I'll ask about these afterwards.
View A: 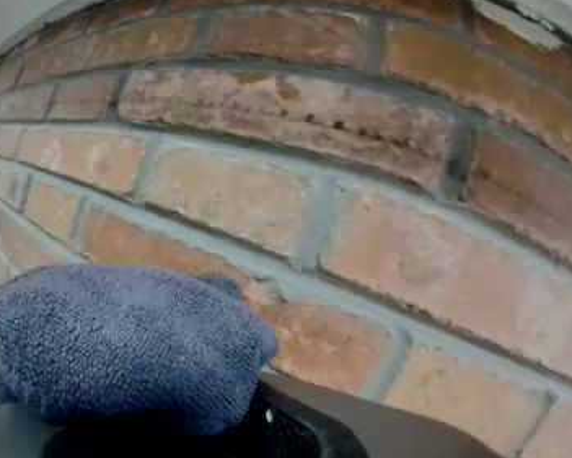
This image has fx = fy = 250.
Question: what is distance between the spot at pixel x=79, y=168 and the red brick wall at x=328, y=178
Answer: 0.201 m

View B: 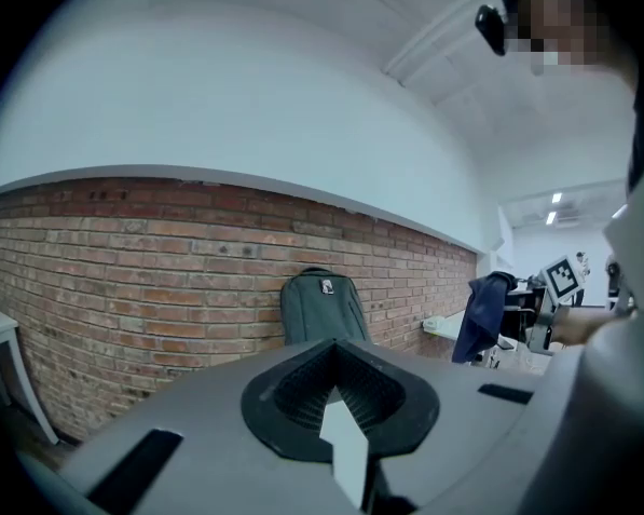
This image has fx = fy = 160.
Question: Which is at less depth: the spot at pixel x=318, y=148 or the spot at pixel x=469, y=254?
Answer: the spot at pixel x=318, y=148

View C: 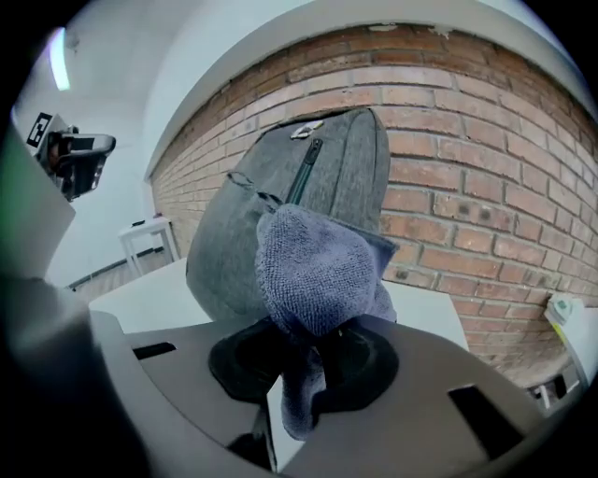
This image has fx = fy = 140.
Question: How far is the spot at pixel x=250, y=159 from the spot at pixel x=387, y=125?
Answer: 0.287 m

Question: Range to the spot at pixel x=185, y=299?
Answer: 0.251 m

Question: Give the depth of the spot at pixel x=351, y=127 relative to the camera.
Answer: 0.162 m

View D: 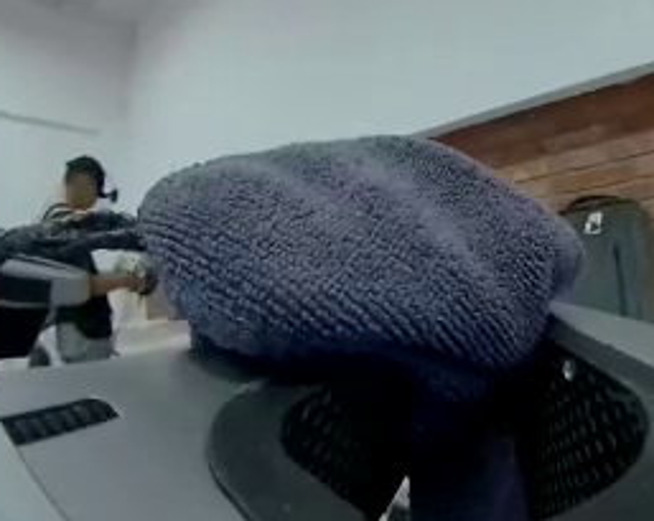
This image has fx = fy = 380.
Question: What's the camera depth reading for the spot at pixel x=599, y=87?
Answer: 0.708 m

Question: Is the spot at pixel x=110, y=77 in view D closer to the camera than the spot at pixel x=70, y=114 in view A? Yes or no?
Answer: no

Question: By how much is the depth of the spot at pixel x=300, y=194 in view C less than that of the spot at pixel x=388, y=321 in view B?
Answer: 0.707 m

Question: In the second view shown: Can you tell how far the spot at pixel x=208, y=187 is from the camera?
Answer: 0.514 m

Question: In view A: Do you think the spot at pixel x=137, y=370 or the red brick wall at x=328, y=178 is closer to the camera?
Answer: the spot at pixel x=137, y=370

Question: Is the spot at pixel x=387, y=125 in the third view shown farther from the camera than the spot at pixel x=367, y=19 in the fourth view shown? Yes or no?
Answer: no

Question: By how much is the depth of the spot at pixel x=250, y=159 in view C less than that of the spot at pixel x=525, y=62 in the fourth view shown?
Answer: 0.535 m

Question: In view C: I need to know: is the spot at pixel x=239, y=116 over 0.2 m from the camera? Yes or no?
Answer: yes

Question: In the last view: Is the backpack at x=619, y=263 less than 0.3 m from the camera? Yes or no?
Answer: no

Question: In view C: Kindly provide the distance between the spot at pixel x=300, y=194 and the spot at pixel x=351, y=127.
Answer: 0.136 m

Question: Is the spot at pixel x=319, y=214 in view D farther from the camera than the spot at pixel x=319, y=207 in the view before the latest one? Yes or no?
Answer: no

